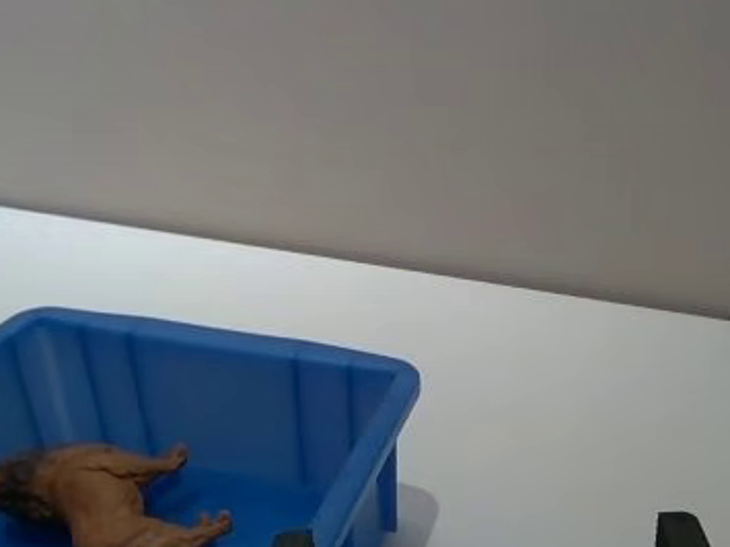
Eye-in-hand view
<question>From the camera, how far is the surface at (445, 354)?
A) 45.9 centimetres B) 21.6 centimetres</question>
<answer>A)</answer>
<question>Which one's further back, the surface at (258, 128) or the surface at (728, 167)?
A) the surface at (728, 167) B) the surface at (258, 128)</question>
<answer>B)</answer>
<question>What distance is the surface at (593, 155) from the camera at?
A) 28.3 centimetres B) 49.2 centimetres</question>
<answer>B)</answer>
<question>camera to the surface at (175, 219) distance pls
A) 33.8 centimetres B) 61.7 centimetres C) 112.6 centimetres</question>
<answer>B)</answer>
